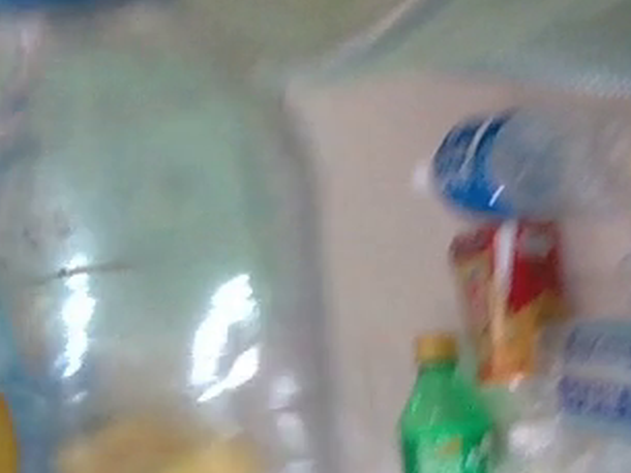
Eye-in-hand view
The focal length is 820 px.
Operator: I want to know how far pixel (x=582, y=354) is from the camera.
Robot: 41.5 centimetres.
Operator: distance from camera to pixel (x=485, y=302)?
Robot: 47.3 centimetres.
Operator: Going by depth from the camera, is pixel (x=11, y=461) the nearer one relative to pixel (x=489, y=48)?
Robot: Yep.
